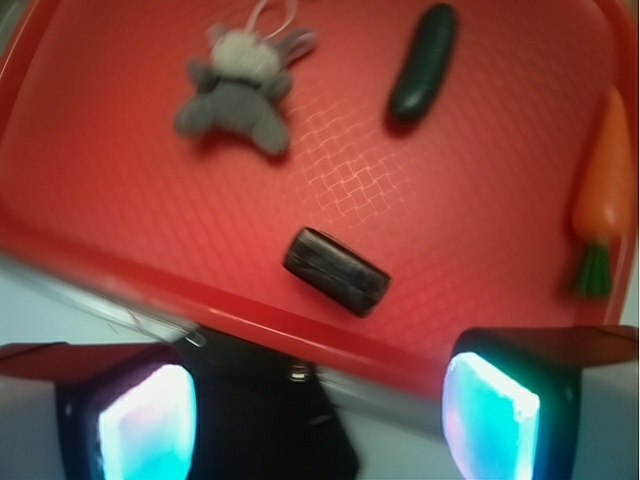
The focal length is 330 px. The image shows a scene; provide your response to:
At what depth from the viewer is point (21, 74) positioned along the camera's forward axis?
7.90 inches

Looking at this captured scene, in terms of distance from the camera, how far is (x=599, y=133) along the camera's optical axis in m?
0.173

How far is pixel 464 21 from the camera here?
191 millimetres

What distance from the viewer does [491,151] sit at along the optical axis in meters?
0.189

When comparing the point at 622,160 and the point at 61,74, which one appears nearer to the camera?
the point at 622,160

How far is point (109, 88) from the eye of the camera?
199 millimetres

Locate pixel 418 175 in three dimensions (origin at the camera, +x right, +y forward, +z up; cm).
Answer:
(6.6, 18.9, 4.0)

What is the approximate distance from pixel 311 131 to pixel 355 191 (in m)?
0.044

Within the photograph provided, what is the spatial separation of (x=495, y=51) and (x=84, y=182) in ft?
0.872

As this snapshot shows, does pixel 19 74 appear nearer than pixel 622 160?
No

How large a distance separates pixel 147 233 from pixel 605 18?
0.336m

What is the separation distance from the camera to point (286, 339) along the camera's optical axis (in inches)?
6.92

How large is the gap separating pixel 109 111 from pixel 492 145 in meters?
0.234

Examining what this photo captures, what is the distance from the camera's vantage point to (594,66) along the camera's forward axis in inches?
7.45

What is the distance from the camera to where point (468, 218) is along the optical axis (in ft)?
0.616

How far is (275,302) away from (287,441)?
7.7cm

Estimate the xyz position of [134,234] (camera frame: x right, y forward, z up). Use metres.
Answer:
(-0.103, 0.197, 0.006)

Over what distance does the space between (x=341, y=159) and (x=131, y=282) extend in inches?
5.41

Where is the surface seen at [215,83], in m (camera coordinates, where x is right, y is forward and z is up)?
(-0.044, 0.161, 0.080)

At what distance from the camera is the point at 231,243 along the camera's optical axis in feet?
0.636
